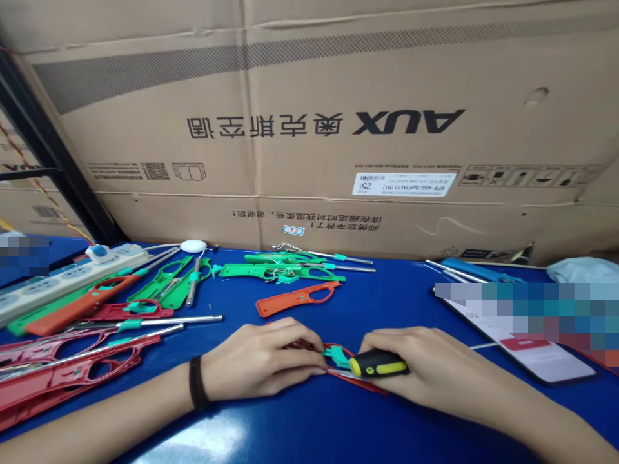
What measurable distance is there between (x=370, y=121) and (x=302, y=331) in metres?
0.361

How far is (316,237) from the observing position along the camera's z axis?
445 millimetres

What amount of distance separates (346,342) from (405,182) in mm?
319

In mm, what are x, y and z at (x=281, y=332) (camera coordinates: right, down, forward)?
(-29, 136, 209)

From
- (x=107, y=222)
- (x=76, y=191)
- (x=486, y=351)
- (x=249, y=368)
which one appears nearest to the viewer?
(x=249, y=368)

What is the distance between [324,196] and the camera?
14.72 inches

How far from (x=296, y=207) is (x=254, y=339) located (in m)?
0.283

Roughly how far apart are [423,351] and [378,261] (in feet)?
0.949

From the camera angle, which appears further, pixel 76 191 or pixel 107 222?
pixel 107 222

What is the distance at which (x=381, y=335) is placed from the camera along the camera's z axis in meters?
0.217

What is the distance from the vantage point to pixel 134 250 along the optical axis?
15.16 inches

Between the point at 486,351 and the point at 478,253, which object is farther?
the point at 478,253

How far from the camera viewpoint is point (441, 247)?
46.1 cm

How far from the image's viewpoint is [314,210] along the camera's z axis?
0.396 metres

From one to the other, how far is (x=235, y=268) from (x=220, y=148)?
281 mm

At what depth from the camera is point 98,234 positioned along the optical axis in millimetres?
417

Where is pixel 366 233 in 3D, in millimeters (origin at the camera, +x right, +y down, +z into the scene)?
(109, 5, 434)

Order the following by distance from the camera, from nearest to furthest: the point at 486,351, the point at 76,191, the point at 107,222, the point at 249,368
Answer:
the point at 249,368 → the point at 486,351 → the point at 76,191 → the point at 107,222

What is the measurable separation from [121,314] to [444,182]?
553 mm

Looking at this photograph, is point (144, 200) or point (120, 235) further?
point (120, 235)

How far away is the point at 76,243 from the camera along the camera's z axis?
44.6cm

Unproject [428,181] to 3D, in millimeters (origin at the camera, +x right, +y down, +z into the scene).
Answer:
(184, -104, 357)

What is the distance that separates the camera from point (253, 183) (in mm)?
364
